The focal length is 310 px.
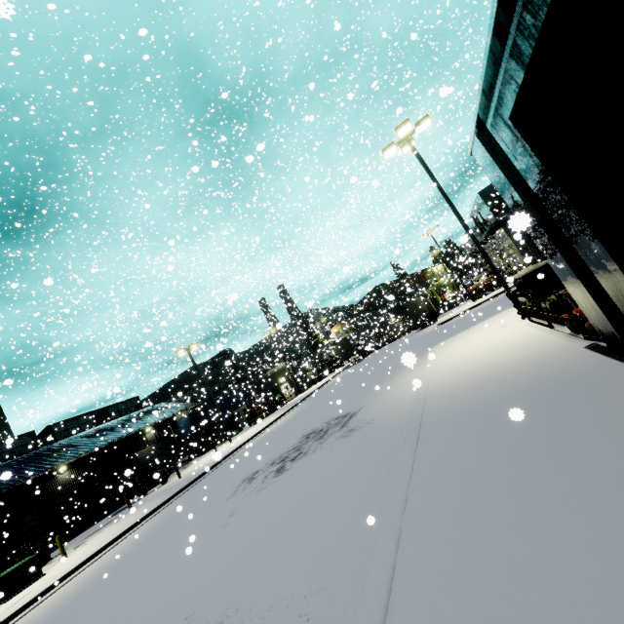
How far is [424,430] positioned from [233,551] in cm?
507

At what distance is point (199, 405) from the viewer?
1563 inches

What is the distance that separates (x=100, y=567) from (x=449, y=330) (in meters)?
24.9

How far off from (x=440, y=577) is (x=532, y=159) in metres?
5.98

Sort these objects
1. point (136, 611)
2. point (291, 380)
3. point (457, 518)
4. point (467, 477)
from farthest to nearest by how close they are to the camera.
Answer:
point (291, 380)
point (136, 611)
point (467, 477)
point (457, 518)

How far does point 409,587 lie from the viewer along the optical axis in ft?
10.6

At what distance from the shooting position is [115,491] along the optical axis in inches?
1134

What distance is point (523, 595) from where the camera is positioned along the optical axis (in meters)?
2.56

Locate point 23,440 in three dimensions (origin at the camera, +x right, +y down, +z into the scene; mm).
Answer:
(-29074, 12938, 31484)

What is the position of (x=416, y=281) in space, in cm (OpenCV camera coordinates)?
(1896, -556, 5644)

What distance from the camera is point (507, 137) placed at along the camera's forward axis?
17.9 feet

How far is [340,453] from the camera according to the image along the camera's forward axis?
31.5ft

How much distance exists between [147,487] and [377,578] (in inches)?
1140

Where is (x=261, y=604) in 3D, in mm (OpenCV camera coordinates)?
(-751, 4384, 4668)

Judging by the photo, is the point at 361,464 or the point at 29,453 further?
the point at 29,453

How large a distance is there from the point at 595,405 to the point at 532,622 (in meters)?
3.46

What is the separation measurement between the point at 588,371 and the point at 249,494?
33.2 ft

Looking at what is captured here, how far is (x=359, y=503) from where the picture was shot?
238 inches

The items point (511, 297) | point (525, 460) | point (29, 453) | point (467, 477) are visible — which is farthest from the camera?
point (29, 453)

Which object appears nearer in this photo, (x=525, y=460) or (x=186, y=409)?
(x=525, y=460)

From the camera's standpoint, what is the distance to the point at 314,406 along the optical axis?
24.6 metres

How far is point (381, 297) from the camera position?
5897 centimetres
